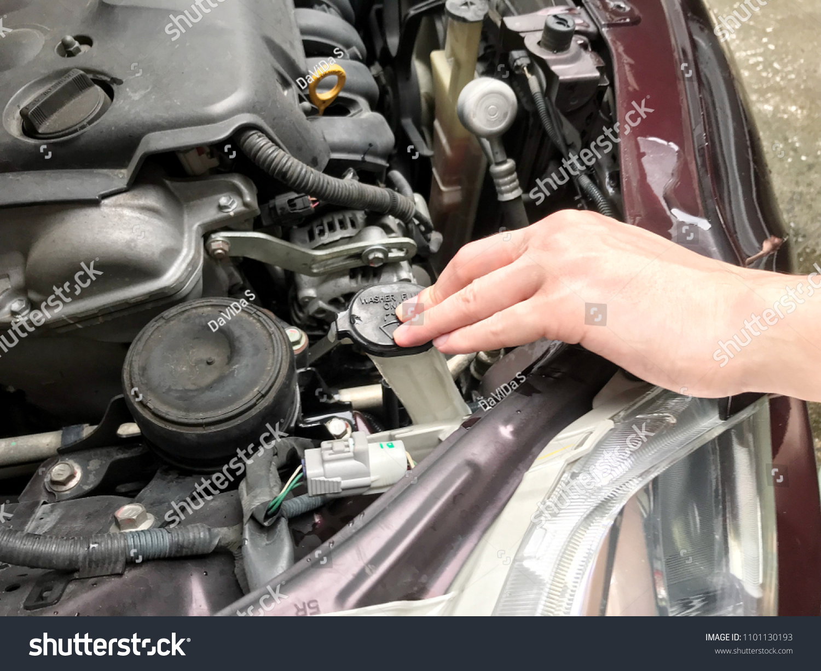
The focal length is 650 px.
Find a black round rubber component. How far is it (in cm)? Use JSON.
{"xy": [209, 380], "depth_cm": 38.2}
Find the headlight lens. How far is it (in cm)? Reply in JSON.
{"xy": [657, 519], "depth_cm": 32.1}
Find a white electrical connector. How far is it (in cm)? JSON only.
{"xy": [354, 466], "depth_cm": 35.3}
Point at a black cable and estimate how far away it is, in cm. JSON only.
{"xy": [328, 182], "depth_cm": 43.5}
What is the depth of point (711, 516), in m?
0.34
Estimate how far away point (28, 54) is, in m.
0.45
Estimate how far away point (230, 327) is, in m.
0.40
